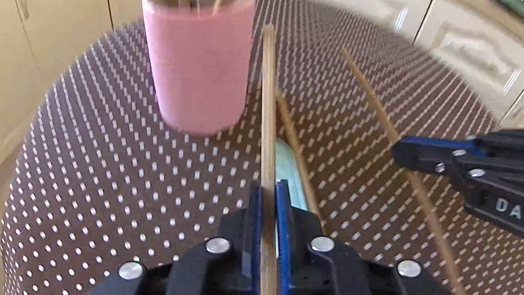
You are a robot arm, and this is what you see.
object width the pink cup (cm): 7.4
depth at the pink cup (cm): 17.4
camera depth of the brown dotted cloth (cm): 18.5
